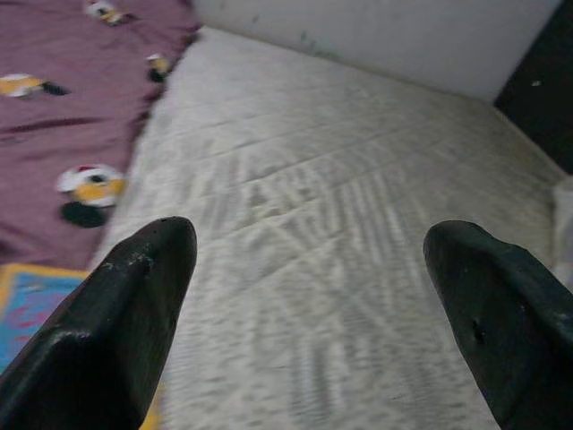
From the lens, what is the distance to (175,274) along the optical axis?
8.6cm

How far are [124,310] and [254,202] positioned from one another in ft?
1.86

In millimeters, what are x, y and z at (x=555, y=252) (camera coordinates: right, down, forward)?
(542, 73, 740)

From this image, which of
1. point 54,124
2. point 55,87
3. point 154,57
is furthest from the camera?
point 154,57

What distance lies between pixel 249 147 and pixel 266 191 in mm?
140

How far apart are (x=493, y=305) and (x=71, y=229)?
19.78 inches

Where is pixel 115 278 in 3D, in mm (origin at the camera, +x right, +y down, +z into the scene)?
(-32, 11, 65)

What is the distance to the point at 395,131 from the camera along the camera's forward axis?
40.14 inches

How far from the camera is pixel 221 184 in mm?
638

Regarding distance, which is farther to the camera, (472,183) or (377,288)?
(472,183)

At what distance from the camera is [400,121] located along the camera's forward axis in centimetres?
108.3

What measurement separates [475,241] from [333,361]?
0.40 metres

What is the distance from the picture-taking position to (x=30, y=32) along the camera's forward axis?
813 millimetres

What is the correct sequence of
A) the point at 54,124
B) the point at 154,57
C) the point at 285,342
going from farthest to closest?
the point at 154,57 → the point at 54,124 → the point at 285,342

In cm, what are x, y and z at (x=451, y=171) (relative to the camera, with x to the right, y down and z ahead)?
(41.2, -11.5, 92.6)

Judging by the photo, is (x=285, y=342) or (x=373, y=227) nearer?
(x=285, y=342)

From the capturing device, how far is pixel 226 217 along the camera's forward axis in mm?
582

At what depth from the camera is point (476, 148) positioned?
1093 millimetres

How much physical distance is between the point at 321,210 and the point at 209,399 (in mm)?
377

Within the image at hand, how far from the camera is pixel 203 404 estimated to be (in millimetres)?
369

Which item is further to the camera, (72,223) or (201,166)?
(201,166)

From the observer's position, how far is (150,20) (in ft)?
3.36

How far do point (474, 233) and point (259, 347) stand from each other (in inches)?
15.11
